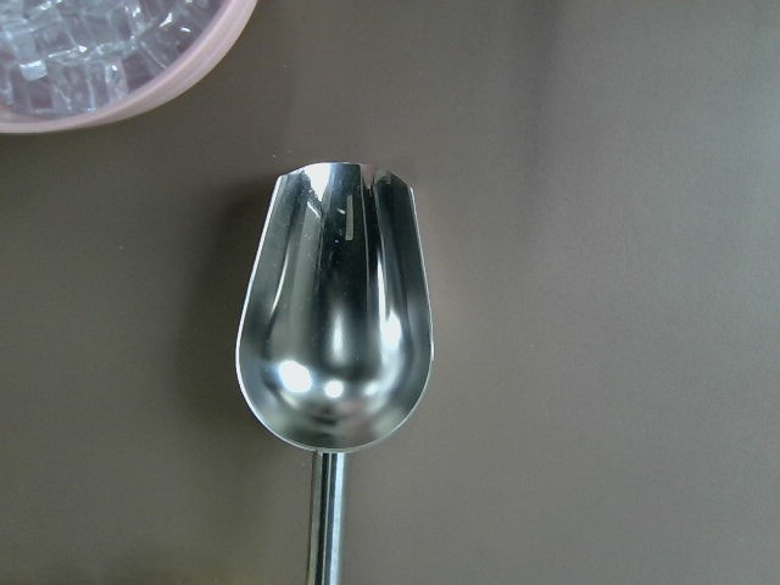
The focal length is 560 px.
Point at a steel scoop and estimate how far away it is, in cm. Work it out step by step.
Location: (334, 329)
Edge pixels: (237, 355), (423, 392)
Apparent size = √((423 - 237)² + (392 - 355)²) = 190 px
Physical size ≈ 9.4 cm
Distance from the camera = focal length × physical size / apparent size = 560 × 9.4 / 190 = 27.7 cm
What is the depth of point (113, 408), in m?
0.327
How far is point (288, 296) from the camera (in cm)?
29.1
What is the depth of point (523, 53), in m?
0.298
